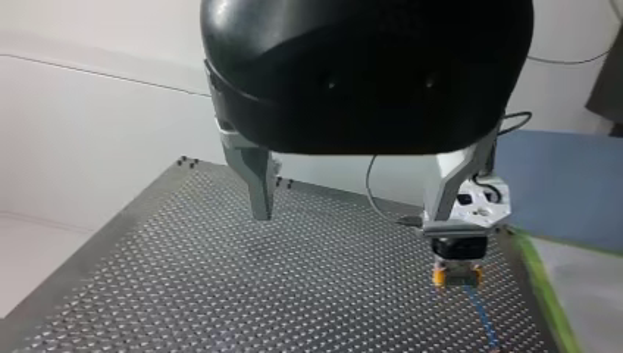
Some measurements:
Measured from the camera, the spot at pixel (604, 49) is 55.4 in away.
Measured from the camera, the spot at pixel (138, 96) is 60.5 in away.
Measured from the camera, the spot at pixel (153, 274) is 27.8 in away.
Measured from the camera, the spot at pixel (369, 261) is 33.4 in away.
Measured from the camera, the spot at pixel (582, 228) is 45.4 in away.
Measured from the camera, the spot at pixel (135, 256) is 29.0 in away.
